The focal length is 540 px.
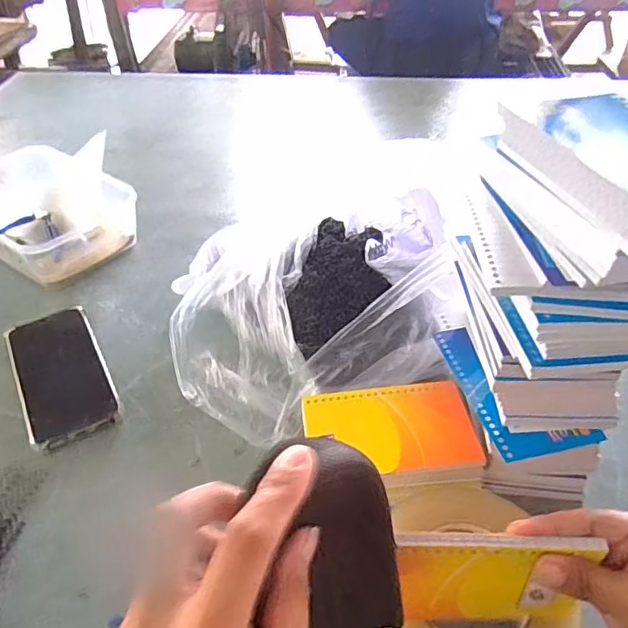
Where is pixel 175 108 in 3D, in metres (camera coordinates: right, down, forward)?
(-0.273, -0.406, 1.065)

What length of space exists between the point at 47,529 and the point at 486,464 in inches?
13.60

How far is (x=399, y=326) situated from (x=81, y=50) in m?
2.35

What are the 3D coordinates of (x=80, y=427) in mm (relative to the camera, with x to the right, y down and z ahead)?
(-212, 103, 491)

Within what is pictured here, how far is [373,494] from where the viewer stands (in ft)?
0.83

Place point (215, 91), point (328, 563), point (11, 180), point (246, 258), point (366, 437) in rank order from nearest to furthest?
point (328, 563)
point (366, 437)
point (246, 258)
point (11, 180)
point (215, 91)

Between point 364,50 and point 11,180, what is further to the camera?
point 364,50

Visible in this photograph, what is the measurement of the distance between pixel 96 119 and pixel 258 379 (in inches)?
30.21

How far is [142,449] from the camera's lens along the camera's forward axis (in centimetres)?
47.6

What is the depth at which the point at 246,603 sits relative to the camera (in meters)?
0.19

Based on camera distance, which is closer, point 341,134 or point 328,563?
point 328,563

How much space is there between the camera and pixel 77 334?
0.57m

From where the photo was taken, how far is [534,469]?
41.8 cm

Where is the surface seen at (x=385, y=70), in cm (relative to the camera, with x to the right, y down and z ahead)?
(24.9, -84.5, 187.3)

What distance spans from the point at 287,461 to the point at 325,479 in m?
0.03

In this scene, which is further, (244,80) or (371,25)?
(371,25)

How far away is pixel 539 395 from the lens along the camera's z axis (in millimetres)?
380

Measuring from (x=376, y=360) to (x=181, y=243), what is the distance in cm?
34.8

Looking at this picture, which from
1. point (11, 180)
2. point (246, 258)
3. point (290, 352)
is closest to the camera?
point (290, 352)

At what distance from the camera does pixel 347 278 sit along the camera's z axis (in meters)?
0.57

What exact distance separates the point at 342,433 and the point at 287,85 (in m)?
0.90

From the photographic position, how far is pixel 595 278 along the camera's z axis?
0.956 ft

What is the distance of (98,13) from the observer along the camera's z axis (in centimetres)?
224.7
